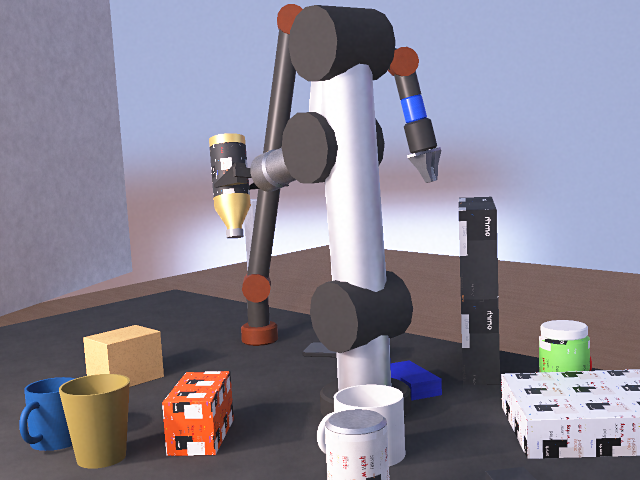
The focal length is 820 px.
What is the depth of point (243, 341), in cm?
164.2
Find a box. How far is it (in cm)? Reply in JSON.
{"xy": [479, 291], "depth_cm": 130.4}
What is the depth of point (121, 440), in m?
1.088
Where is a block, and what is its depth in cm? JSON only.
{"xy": [417, 379], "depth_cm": 128.6}
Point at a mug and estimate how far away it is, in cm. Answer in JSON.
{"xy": [45, 416], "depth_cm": 113.6}
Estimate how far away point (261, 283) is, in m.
1.614
